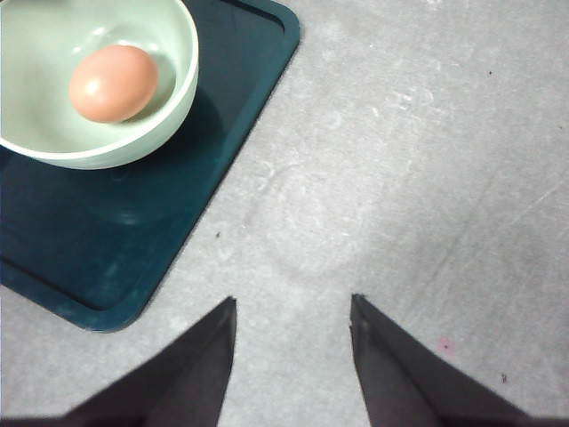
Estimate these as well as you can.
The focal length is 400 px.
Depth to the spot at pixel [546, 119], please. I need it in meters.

From the viewpoint of this photo, the spot at pixel [546, 119] is 0.296 meters away.

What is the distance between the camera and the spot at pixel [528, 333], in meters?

In this image, the depth of the spot at pixel [528, 333] is roughly 0.249 meters.

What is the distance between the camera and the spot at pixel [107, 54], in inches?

The estimated depth of the spot at pixel [107, 54] from the camera is 10.1 inches.

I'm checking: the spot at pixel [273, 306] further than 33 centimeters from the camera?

no

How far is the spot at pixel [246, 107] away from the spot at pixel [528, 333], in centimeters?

The real-world distance between the spot at pixel [246, 107] and the spot at pixel [528, 333] is approximately 23.6 centimeters.

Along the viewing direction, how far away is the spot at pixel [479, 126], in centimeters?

The camera is separated from the spot at pixel [479, 126] by 29.3 centimeters.

